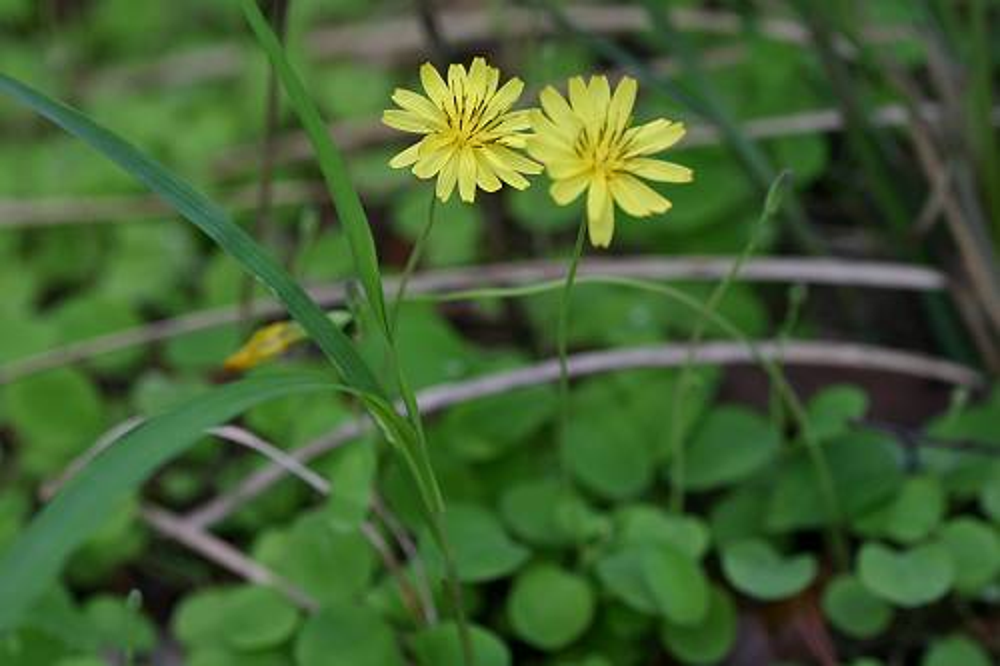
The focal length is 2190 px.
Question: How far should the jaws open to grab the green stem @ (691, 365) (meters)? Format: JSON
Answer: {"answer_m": 0.001}

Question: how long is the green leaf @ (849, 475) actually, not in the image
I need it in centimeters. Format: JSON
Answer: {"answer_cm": 2.6}

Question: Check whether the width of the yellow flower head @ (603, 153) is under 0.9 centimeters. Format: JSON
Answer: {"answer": false}

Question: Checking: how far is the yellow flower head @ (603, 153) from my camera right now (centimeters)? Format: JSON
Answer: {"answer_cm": 30.1}

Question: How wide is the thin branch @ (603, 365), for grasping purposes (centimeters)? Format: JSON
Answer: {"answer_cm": 0.3}

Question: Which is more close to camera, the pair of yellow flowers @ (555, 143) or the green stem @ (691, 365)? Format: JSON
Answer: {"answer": "pair of yellow flowers"}

